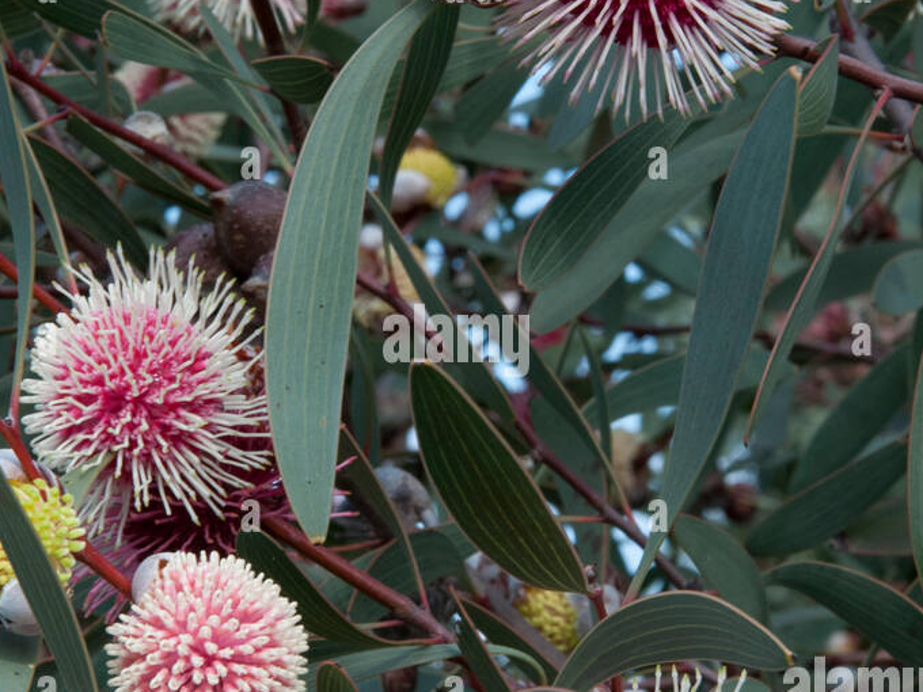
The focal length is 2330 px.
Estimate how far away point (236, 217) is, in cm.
53.2
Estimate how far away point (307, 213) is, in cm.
43.6
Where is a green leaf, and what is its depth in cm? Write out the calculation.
Pixel: (322, 274)
Edge pixels: (303, 528), (405, 7)
Size in pixels = sqrt((405 - 303)**2 + (528 - 7)**2) = 531 px
Real size ~ 9.8 cm
Distance = focal length * real size / size in pixels = 2330 * 9.8 / 531 = 43.0 cm
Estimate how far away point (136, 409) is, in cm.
47.7
